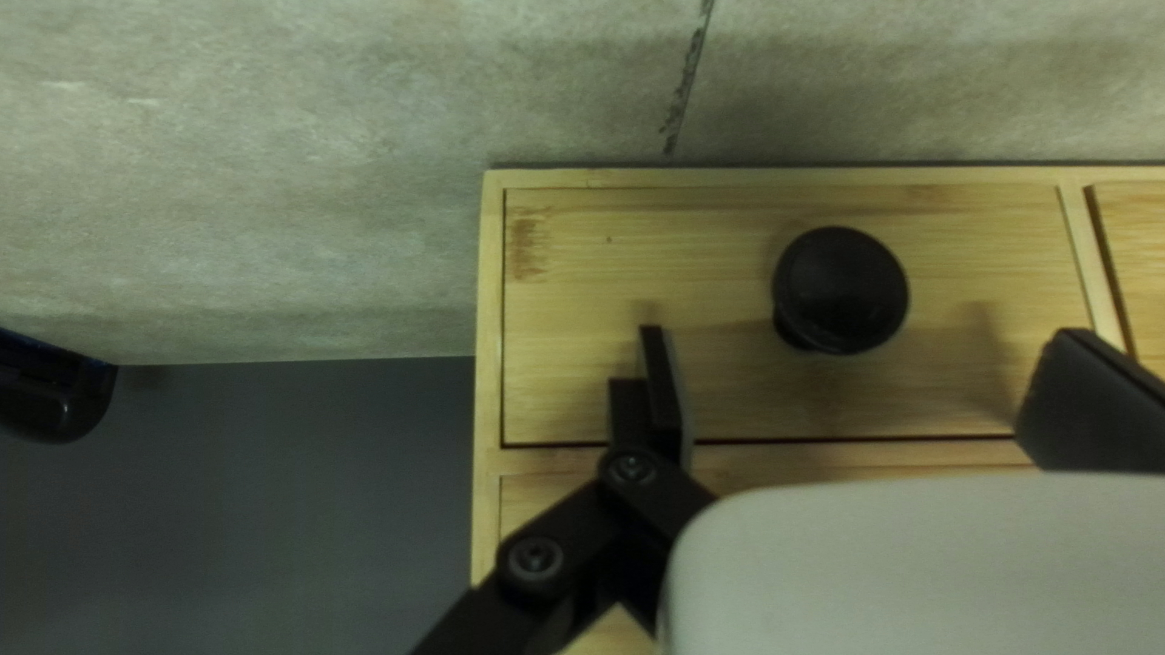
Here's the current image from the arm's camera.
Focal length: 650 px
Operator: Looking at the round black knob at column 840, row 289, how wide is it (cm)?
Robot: 3.1cm
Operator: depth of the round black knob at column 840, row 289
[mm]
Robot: 157mm
